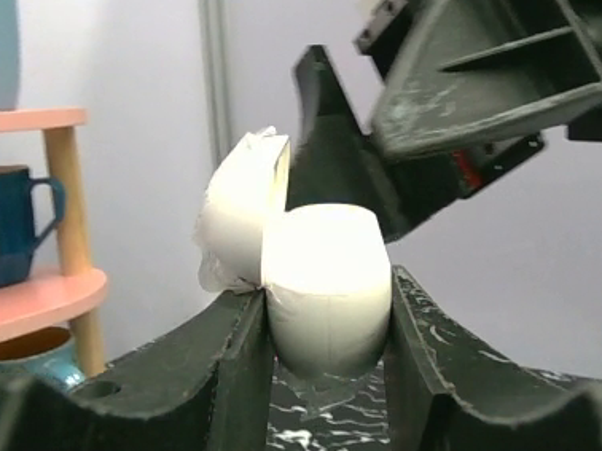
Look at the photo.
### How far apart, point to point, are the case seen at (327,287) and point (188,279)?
about 95.8 cm

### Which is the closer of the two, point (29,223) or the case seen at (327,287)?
the case seen at (327,287)

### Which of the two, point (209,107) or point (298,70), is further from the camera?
point (209,107)

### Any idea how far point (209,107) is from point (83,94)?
about 24.5 cm

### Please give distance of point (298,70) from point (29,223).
about 41.5 cm

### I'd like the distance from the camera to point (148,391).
about 7.7 cm

